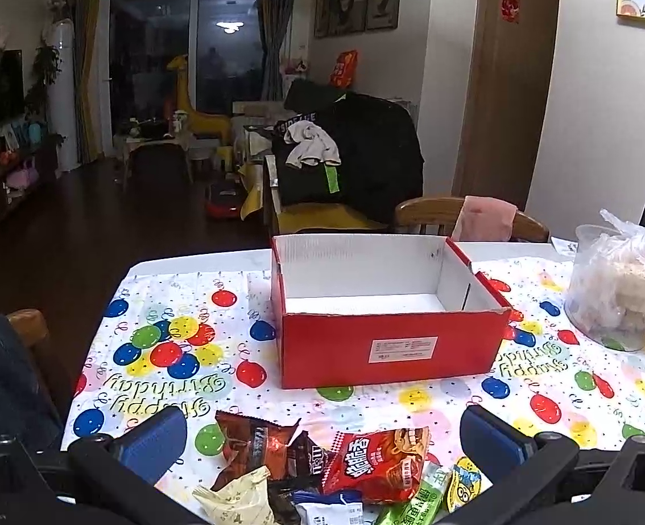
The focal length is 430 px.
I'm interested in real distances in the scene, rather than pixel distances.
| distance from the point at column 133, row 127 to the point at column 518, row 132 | 10ft |
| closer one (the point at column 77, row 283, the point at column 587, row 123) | The point at column 587, row 123 |
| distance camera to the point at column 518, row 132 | 8ft |
